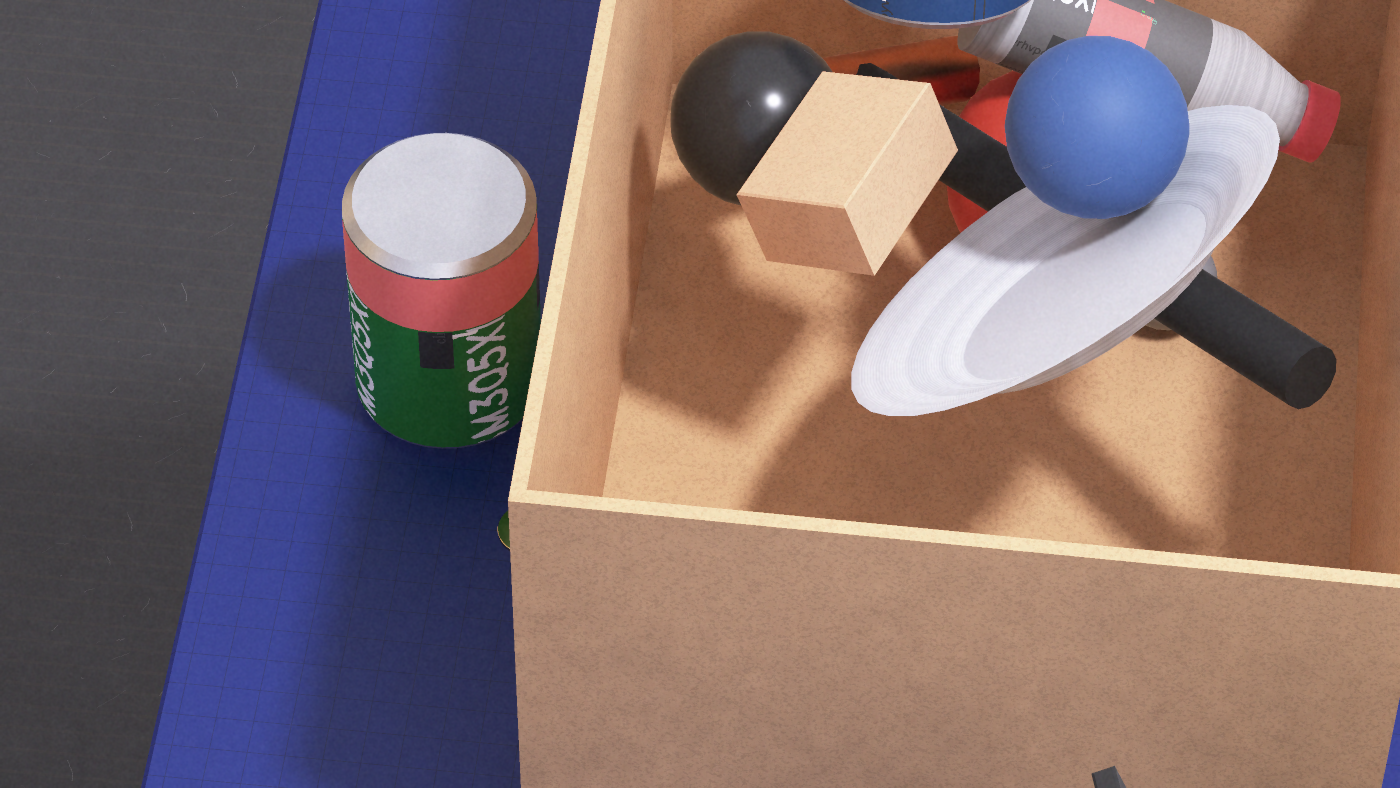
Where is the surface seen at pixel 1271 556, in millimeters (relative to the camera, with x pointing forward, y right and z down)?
(1821, 220, 62)

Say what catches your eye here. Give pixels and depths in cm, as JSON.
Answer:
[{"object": "can", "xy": [442, 288], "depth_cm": 177.7}, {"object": "plate", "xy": [1058, 279], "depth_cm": 172.5}]

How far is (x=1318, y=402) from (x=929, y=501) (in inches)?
6.42

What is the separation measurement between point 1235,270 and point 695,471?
242 mm

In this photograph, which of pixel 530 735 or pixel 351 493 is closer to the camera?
pixel 530 735

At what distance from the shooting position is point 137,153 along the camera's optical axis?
279.0cm

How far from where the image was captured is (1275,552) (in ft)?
5.98

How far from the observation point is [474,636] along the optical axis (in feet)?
5.90

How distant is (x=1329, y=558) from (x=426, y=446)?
0.35 m

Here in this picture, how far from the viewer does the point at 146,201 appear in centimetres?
276.6

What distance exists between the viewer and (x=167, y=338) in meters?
2.70

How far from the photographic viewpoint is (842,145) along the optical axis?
172.4 cm

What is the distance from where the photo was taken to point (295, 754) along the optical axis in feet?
5.79

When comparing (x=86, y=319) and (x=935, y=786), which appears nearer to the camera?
(x=935, y=786)

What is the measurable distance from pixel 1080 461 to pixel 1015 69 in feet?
0.51

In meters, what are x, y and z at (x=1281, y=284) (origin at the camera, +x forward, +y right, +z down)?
(1.908, 0.234, -0.044)

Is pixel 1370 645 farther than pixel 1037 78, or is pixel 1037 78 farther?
pixel 1037 78

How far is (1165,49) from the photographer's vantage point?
1834 mm
